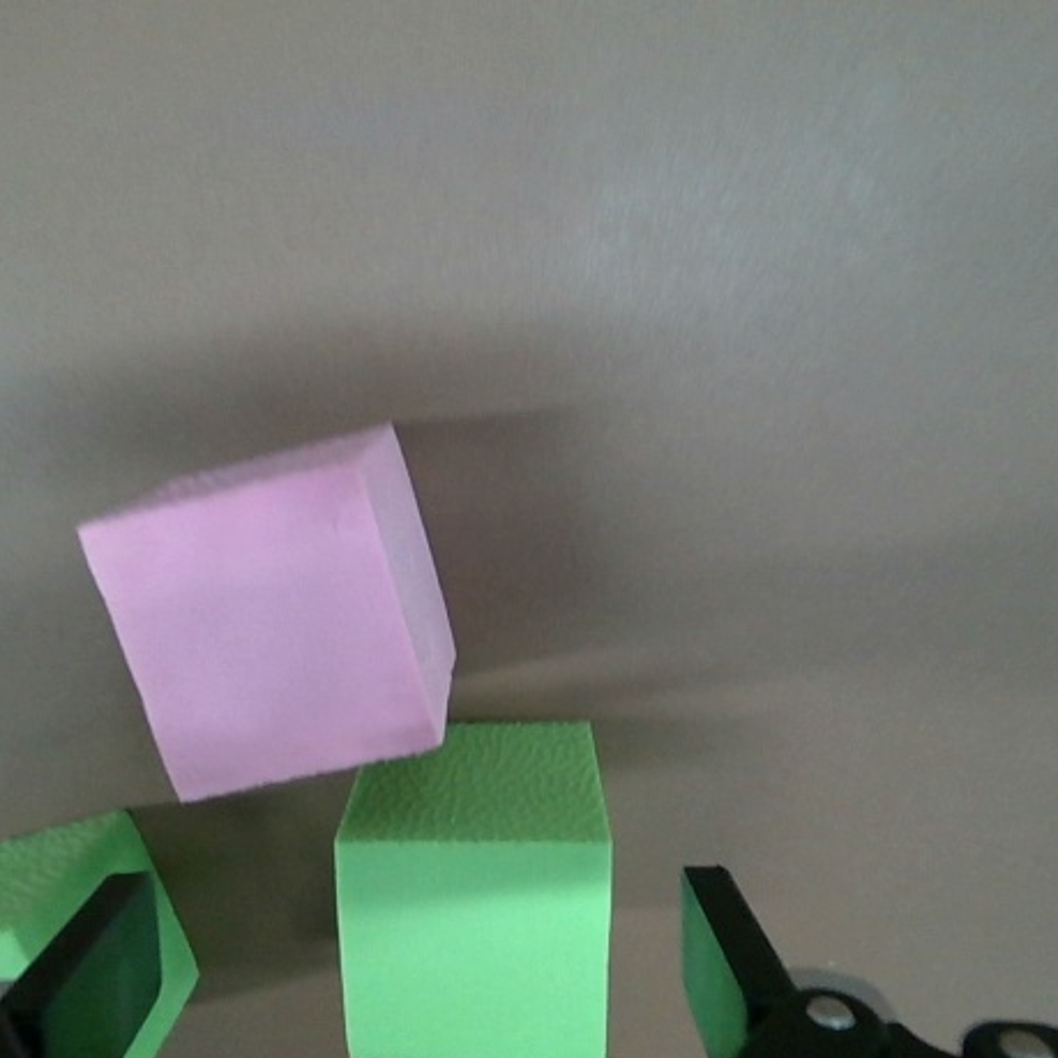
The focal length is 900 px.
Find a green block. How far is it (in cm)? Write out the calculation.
Position in the image: (471, 842)
Opposite edges: (337, 896), (609, 896)
Apparent size = 609 - 337 = 272 px
Physical size ~ 6.0 cm
Depth = focal length * physical size / apparent size = 900 * 6.0 / 272 = 19.9 cm
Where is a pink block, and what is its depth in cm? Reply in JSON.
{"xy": [268, 586], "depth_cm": 17.6}
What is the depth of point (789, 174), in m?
0.208
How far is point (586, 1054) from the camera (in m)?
0.202
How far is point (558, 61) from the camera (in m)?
0.204
